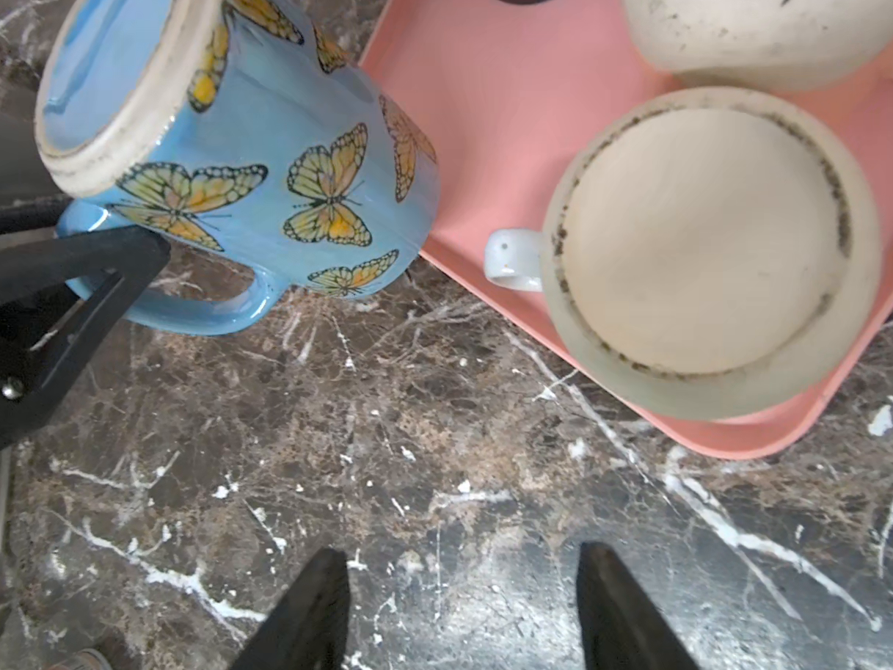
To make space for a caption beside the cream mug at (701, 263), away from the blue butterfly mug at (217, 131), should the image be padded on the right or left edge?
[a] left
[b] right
b
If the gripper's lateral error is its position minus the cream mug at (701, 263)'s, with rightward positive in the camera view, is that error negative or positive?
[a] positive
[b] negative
b
